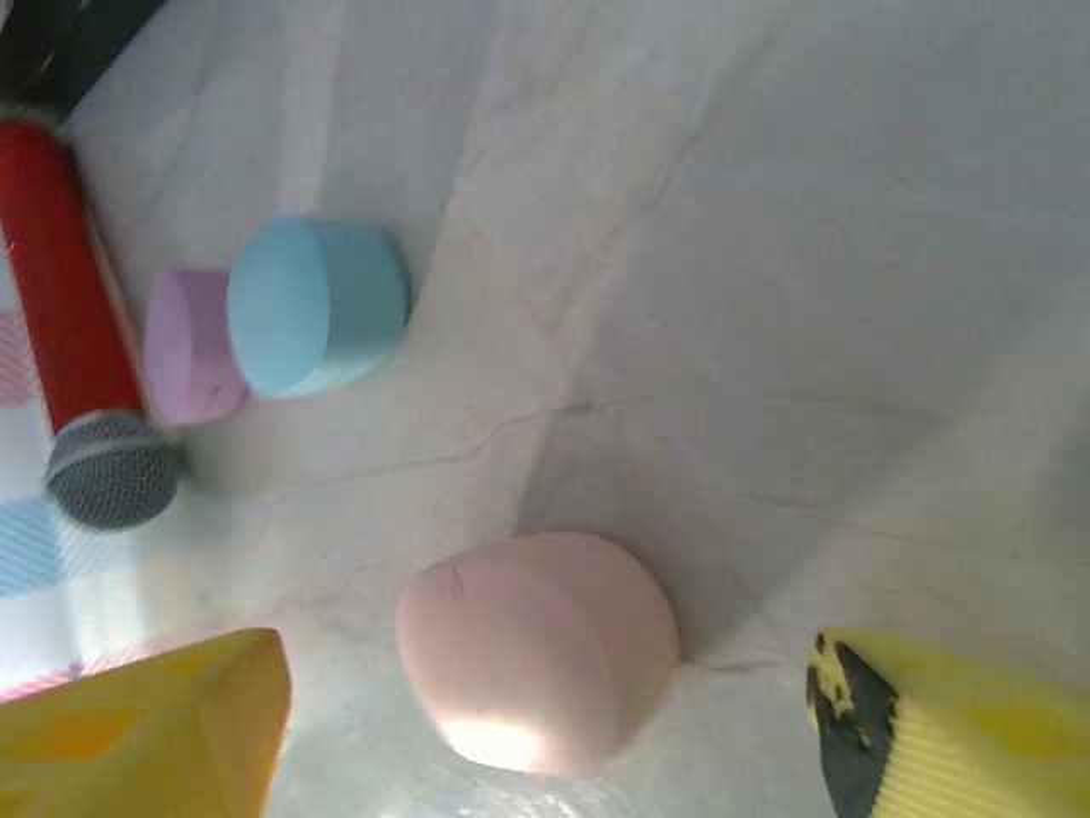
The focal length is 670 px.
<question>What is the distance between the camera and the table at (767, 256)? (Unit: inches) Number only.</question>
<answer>4.0</answer>
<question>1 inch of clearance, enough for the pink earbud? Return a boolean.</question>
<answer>false</answer>
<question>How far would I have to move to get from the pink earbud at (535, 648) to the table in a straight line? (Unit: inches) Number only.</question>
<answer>2.8</answer>
